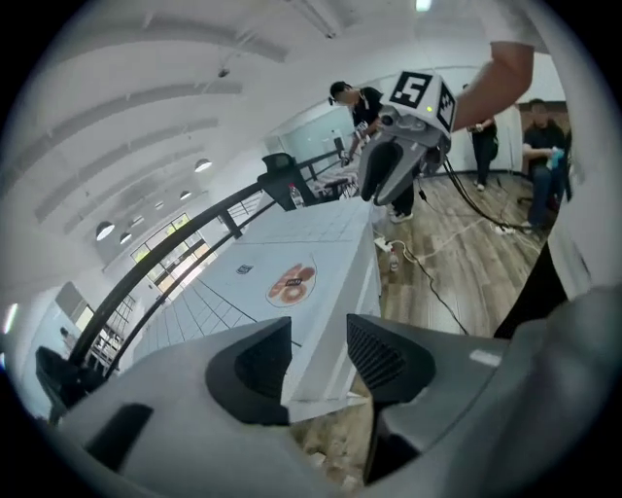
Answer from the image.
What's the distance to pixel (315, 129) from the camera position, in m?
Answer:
3.893
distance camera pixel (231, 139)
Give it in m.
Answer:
3.464
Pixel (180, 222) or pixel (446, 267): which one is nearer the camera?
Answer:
pixel (446, 267)
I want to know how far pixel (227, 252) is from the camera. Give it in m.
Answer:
0.789
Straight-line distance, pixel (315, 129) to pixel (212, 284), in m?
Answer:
5.109
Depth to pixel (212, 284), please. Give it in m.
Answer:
0.535
